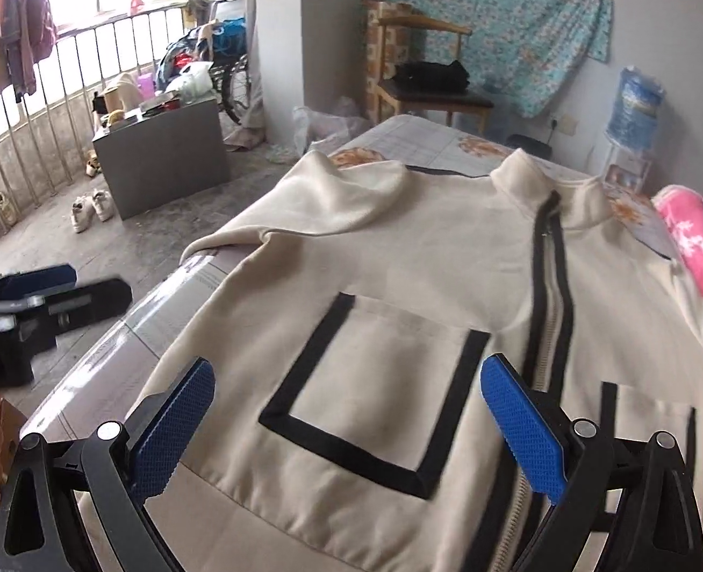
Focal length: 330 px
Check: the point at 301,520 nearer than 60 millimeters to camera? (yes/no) No
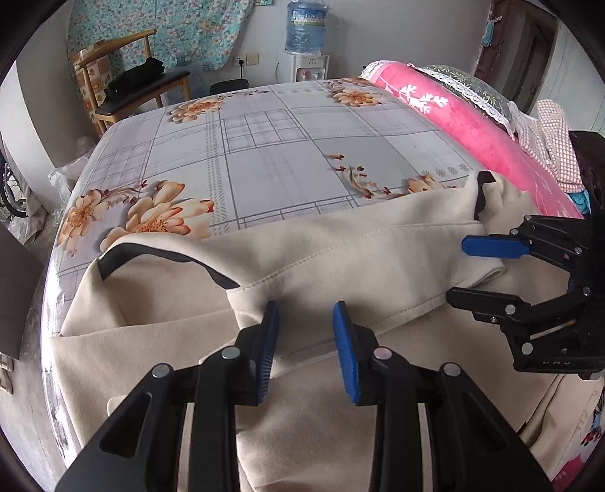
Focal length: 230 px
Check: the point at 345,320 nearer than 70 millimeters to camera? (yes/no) No
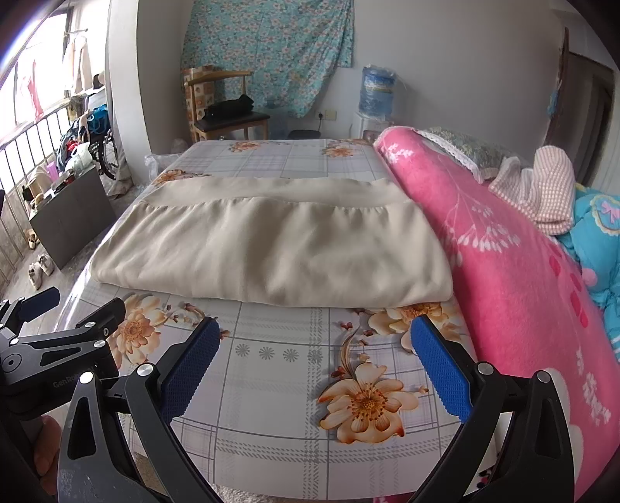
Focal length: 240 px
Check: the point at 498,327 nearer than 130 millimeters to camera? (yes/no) No
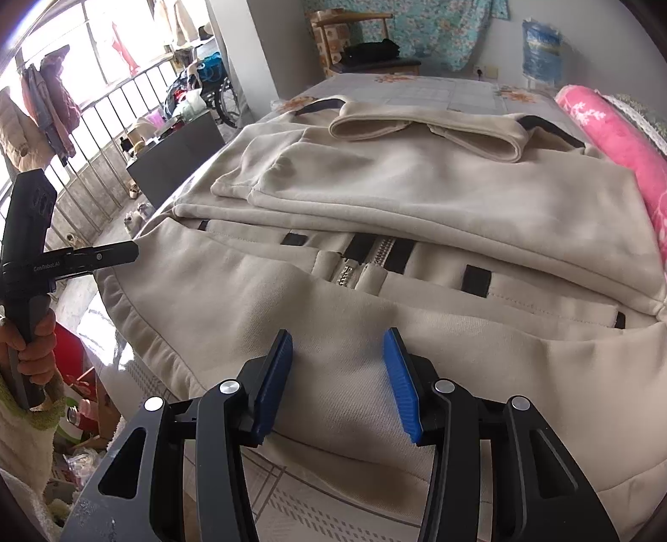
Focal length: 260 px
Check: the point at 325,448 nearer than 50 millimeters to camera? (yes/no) No
